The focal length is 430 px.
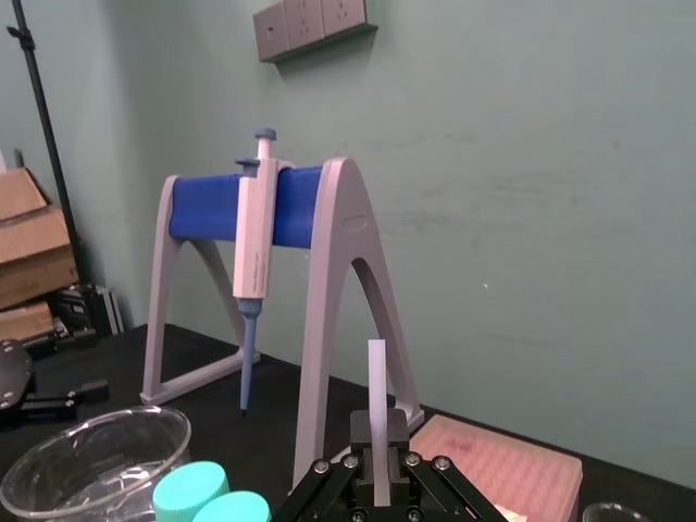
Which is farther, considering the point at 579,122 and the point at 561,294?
the point at 561,294

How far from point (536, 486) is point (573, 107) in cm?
47.8

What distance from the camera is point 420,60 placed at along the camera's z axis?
0.667 m

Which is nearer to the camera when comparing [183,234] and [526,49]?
[183,234]

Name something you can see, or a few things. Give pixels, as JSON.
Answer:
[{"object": "rod", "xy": [377, 393]}]

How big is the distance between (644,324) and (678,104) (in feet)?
0.899

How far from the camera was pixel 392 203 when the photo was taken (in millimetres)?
761

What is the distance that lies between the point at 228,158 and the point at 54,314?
3.930 feet

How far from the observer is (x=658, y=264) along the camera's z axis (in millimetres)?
538

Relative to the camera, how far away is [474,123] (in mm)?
639

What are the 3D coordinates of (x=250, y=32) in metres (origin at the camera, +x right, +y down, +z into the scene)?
(-0.209, -0.485, 0.874)

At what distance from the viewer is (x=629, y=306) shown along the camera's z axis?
0.569 metres

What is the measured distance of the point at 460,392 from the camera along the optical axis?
768mm

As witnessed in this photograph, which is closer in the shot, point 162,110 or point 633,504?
point 633,504

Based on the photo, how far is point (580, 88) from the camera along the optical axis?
1.789 feet

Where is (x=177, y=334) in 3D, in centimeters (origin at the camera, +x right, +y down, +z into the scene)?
(-31.4, 12.0, 76.9)

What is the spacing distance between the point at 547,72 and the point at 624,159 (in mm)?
152

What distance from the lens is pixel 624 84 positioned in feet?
1.692
